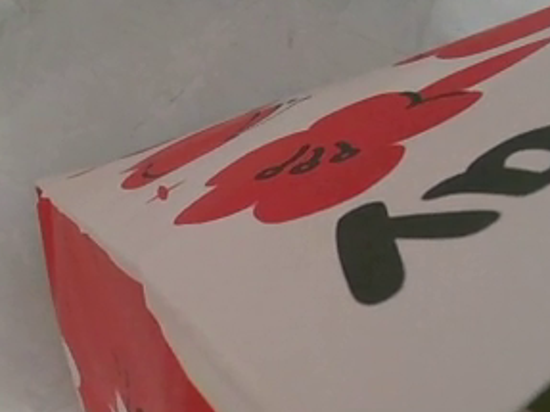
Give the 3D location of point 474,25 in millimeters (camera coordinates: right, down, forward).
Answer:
(91, -83, 363)

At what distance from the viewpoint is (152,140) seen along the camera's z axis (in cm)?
31.6

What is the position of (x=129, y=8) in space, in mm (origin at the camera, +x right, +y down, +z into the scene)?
(-61, -83, 317)

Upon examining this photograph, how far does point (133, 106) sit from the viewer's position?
0.314 metres

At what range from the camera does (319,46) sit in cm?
34.1

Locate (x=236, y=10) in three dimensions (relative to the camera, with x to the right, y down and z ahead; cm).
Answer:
(-1.7, -8.4, 33.1)

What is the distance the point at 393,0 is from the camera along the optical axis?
0.353m

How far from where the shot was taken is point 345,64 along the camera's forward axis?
344 millimetres

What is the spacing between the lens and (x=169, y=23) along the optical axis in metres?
0.322

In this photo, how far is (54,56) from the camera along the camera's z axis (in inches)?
12.06

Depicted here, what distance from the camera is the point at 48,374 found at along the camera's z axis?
0.967 feet

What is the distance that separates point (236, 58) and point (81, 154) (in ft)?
0.259

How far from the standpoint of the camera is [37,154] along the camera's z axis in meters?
0.301
